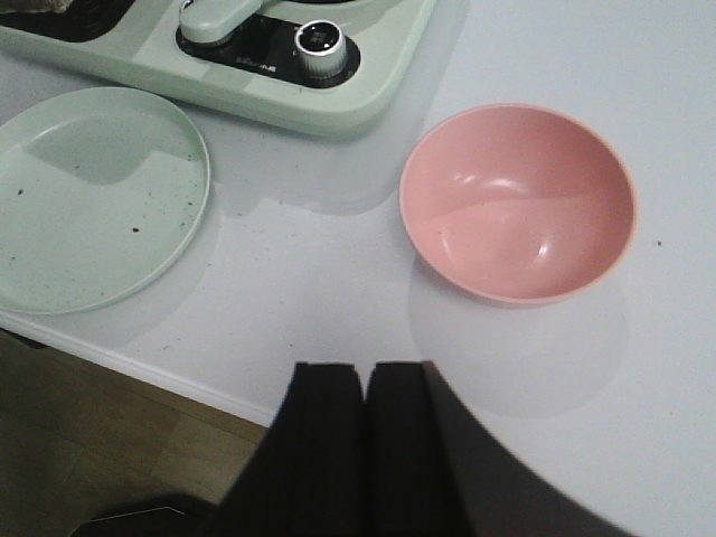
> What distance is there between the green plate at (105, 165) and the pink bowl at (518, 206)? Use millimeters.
approx 301 millimeters
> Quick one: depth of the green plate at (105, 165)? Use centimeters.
It's 41.4 centimeters away.
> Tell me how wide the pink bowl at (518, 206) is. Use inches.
That'd be about 5.2 inches.
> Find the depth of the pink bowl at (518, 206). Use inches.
I'd estimate 14.7 inches.
